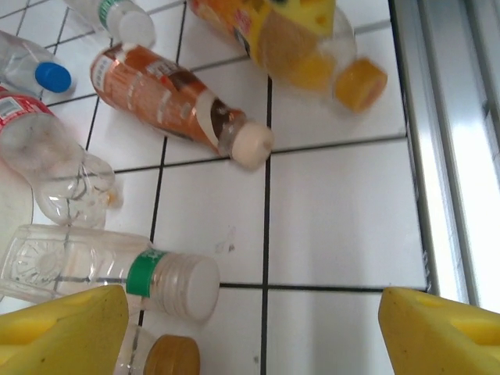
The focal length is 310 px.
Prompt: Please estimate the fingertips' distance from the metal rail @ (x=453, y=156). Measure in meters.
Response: About 0.170 m from the metal rail @ (x=453, y=156).

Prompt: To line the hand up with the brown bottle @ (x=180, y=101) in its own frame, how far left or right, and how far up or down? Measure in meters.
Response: To center the brown bottle @ (x=180, y=101) on the tool axis, the gripper moves 0.053 m to the left and 0.029 m up.

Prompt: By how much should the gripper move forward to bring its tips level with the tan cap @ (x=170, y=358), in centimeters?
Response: Close to 4.8 cm.

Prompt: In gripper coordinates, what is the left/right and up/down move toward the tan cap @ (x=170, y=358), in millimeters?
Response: To line the gripper up with the tan cap @ (x=170, y=358) in its own frame, it should move 47 mm to the left and 97 mm down.

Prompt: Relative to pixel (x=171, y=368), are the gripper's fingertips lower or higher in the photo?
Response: The gripper's fingertips are higher in the photo.

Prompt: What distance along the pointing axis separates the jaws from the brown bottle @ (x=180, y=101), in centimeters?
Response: About 16.5 cm.

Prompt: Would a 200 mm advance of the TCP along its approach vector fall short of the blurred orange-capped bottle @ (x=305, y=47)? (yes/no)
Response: no

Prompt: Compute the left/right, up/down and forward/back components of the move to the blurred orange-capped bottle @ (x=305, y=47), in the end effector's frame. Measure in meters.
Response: It's 0.035 m to the right, 0.066 m up and 0.153 m forward in the gripper's frame.

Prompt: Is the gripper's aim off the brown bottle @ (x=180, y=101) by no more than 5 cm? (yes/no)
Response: no

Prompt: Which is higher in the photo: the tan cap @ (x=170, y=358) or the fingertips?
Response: In the photo, the fingertips appear higher than the tan cap @ (x=170, y=358).

